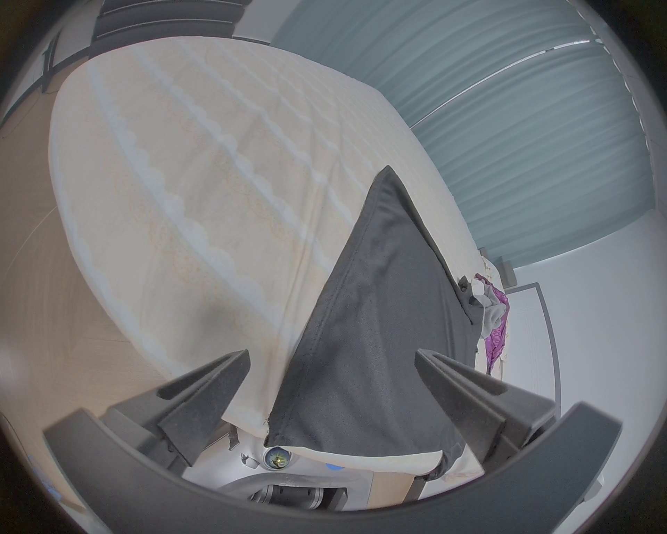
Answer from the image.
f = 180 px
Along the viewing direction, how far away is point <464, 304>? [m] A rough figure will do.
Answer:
0.45 m.
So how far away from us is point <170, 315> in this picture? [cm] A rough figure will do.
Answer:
9 cm.
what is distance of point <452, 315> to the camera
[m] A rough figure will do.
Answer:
0.36 m.
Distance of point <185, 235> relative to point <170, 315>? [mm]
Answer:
54 mm.
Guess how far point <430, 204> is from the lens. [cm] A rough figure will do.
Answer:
51 cm.
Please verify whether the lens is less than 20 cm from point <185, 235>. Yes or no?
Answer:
Yes.
